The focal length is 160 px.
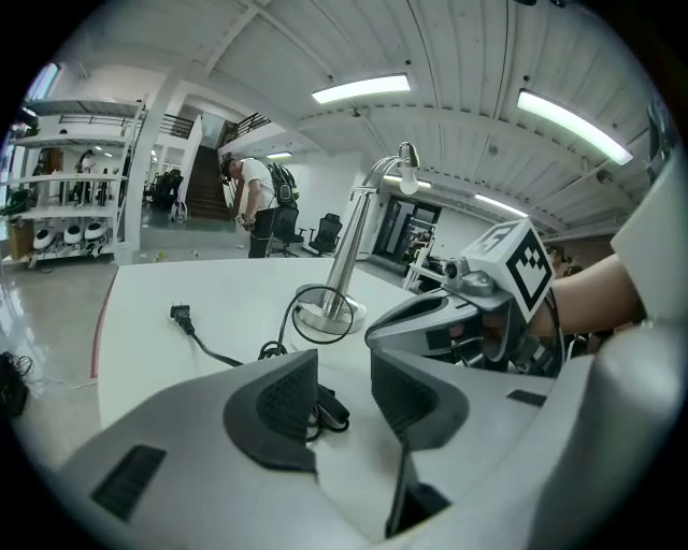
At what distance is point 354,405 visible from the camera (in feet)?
0.486

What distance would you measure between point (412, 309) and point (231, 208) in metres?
4.970

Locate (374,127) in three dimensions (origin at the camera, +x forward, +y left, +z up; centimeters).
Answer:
(225.4, -52.6, 258.7)

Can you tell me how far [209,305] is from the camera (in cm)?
21.3

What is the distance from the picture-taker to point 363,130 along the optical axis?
2.390m

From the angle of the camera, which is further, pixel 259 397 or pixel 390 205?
pixel 390 205

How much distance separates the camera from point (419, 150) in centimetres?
254.9

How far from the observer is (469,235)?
3767 millimetres

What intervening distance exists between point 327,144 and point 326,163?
1.538 feet

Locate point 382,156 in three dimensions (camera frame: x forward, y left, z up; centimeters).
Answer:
(316.0, -84.8, 267.2)

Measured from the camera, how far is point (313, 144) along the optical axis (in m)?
3.118

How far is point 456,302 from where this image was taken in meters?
0.129

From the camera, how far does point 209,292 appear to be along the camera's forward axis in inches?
9.48

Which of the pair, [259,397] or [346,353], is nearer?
[259,397]

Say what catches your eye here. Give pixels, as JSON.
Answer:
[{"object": "plug", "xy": [180, 314]}, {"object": "person", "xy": [256, 199]}]

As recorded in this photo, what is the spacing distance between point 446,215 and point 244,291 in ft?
16.620

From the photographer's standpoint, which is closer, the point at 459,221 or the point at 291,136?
the point at 291,136

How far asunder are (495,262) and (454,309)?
2.17 inches
